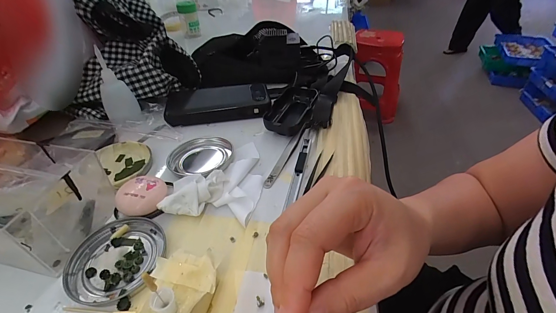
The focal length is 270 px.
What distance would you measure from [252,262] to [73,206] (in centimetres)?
17.7

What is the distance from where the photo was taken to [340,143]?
349mm

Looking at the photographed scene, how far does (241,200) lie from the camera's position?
0.930 feet

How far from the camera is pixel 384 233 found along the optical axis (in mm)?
153

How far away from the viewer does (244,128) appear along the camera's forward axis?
399 millimetres

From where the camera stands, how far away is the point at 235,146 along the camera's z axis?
1.188 feet

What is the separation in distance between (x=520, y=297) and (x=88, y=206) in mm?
350

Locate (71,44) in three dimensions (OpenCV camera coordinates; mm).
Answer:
(-300, -162, 397)

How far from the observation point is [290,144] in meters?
0.359

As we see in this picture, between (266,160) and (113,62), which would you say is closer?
(266,160)

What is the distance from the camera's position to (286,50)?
50.4cm

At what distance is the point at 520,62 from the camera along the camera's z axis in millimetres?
2149

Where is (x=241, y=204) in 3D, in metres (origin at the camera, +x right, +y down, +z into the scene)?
(-0.038, 0.049, 0.282)

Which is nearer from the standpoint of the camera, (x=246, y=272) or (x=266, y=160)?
(x=246, y=272)

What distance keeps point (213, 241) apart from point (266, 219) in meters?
0.055

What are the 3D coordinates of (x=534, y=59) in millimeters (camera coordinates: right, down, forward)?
(1982, -753, 2119)

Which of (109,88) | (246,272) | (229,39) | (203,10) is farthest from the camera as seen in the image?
(203,10)

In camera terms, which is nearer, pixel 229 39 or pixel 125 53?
pixel 125 53

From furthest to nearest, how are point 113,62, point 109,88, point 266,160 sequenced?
point 113,62 > point 109,88 > point 266,160

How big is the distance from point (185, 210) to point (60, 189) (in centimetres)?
10.3

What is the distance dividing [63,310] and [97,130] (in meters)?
0.245

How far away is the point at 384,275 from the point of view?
0.145 meters

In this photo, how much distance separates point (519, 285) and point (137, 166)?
1.235 feet
